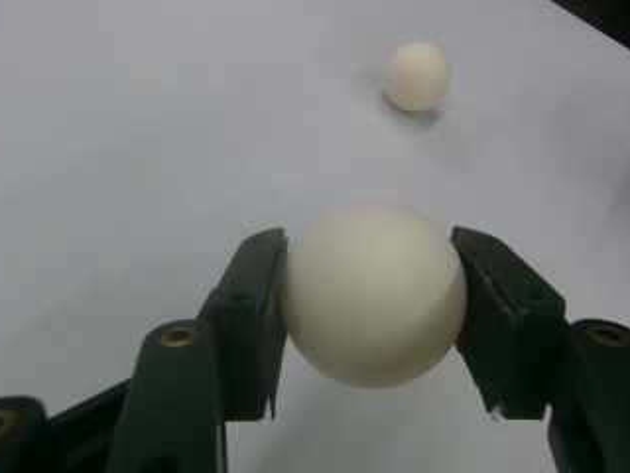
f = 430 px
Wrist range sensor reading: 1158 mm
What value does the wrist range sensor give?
1158 mm
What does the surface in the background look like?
A plain, pale grey-white surface
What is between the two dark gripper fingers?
A larger-looking white ball
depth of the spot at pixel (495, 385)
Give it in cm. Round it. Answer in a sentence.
From the look of it, the spot at pixel (495, 385) is 7 centimetres from the camera.
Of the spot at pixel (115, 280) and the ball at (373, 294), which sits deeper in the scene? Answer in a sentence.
Comparing how far the spot at pixel (115, 280) and the ball at (373, 294) are from the camera, the farther is the spot at pixel (115, 280).
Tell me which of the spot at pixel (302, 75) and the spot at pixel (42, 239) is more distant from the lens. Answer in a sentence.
Comparing how far the spot at pixel (302, 75) and the spot at pixel (42, 239) are from the camera, the farther is the spot at pixel (302, 75).
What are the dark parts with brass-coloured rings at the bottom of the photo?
They are the jaws of the gripper.
